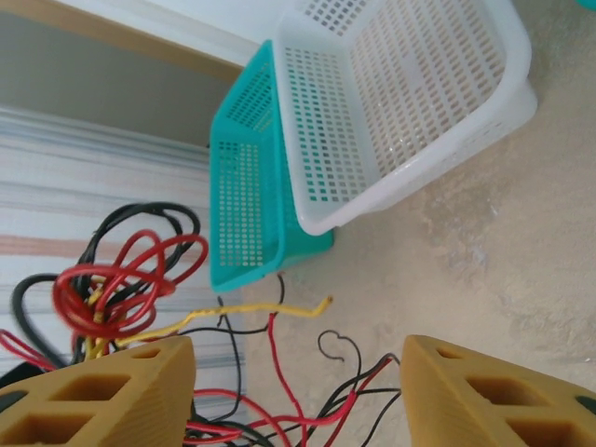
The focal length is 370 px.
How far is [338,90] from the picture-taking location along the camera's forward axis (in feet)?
1.685

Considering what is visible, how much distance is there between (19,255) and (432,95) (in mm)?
721

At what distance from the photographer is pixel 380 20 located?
48.1cm

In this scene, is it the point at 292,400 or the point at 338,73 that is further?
the point at 292,400

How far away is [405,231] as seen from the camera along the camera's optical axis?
1.368 feet

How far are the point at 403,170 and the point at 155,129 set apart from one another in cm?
70.8

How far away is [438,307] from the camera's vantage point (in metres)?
0.370

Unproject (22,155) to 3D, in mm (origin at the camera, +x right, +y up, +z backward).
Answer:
(-529, 126, -704)

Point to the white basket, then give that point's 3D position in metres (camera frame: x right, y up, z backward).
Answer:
(326,140), at (0.039, 0.104, -0.470)

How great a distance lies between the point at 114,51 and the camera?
0.669 meters

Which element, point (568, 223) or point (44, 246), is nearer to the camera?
point (568, 223)

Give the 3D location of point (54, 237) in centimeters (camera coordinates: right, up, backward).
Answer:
(-45.8, -3.0, -69.0)

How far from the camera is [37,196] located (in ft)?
2.283

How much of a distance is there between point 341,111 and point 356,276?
223 millimetres

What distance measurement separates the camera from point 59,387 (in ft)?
0.217

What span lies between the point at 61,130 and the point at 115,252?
27.7 cm

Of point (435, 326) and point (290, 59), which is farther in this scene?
point (290, 59)

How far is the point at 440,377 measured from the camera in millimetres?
70
